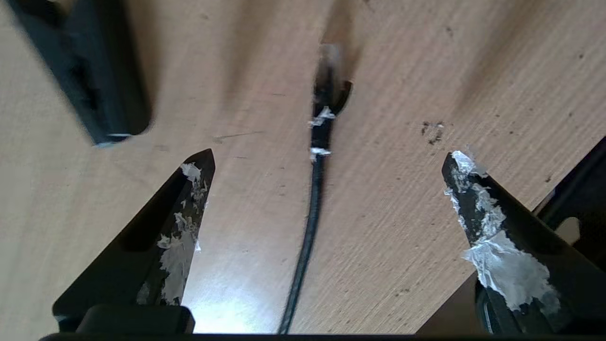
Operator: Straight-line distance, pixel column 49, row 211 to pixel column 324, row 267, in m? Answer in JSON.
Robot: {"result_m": 0.144}
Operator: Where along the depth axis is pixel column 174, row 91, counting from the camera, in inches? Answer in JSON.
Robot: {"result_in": 5.0}
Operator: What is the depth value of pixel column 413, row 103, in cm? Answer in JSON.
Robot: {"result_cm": 13.3}
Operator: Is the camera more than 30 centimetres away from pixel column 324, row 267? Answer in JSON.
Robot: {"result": false}
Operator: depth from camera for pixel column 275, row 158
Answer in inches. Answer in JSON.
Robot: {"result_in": 5.5}
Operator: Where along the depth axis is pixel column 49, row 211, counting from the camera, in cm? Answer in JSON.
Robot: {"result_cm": 15.5}
